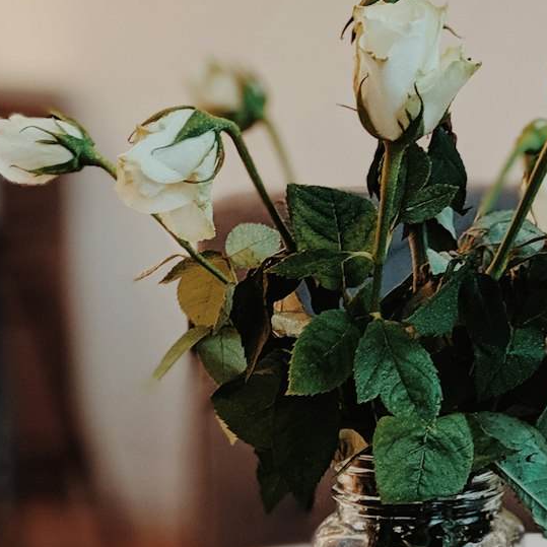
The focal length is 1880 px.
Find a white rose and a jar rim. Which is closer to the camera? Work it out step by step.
White rose: at (405, 66), depth ≈ 68.2 cm
Jar rim: at (368, 495), depth ≈ 77.2 cm
Comparison: 68.2 < 77.2
Answer: white rose
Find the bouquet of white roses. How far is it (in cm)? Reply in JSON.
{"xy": [469, 277], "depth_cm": 72.5}
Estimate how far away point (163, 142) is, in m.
0.704
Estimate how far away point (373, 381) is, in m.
0.708
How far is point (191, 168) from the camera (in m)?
0.712
